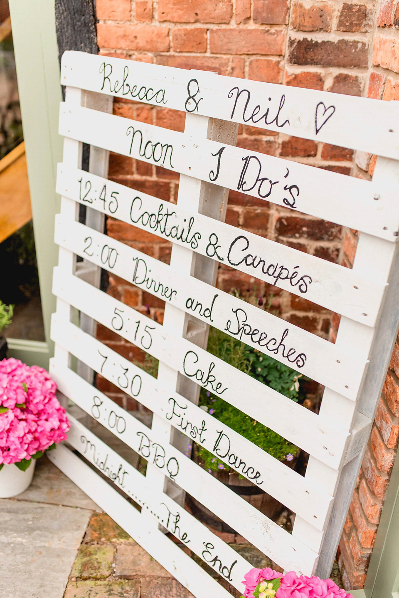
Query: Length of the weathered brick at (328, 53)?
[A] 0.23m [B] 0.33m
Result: A
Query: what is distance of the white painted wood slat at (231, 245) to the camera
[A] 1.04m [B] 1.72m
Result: B
